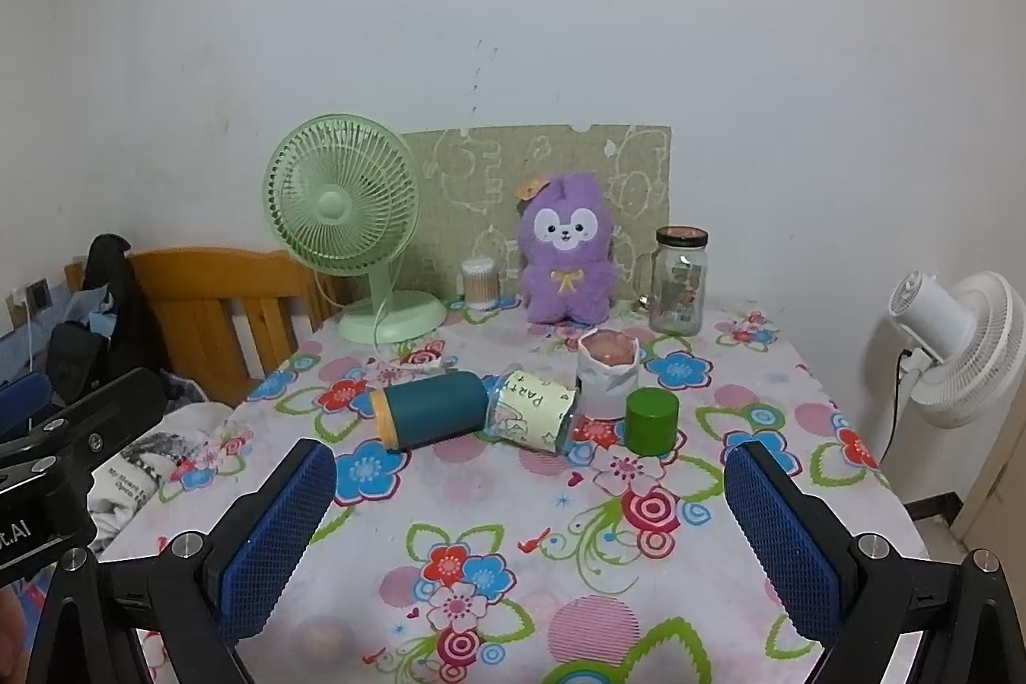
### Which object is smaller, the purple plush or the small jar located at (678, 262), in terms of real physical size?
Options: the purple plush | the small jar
the small jar

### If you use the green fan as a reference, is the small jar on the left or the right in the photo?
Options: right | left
right

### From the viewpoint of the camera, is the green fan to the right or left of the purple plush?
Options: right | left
left

